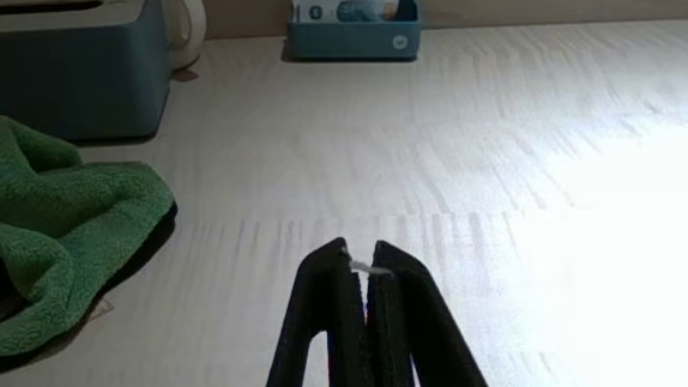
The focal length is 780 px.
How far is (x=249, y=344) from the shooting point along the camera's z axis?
390 mm

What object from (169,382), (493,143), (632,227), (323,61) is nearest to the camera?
(169,382)

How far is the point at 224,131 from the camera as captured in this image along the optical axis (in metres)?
0.601

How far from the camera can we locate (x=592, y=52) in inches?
28.53

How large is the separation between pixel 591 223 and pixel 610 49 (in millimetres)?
293

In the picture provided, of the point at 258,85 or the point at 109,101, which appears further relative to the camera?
the point at 258,85

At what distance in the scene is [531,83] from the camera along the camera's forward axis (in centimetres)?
66.7

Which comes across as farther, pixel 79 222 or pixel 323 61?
pixel 323 61

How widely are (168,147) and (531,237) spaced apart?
0.887 feet

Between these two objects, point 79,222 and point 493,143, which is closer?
point 79,222

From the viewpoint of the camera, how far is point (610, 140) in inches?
22.93

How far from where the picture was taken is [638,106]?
629 millimetres

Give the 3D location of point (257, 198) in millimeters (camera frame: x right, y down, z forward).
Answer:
(-58, 4, 512)

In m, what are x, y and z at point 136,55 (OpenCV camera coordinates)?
(-0.147, -0.095, 0.553)

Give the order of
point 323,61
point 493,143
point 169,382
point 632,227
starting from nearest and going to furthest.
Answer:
1. point 169,382
2. point 632,227
3. point 493,143
4. point 323,61

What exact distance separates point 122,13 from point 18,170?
0.183 meters

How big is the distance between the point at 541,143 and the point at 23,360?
38.3cm

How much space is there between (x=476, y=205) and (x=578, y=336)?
5.12 inches

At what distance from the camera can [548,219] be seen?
19.34 inches

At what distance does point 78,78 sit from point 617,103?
1.336 feet

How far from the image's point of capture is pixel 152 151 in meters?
0.571

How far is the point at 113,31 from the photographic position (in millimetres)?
537

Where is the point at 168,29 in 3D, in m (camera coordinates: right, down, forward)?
(-0.146, -0.134, 0.657)
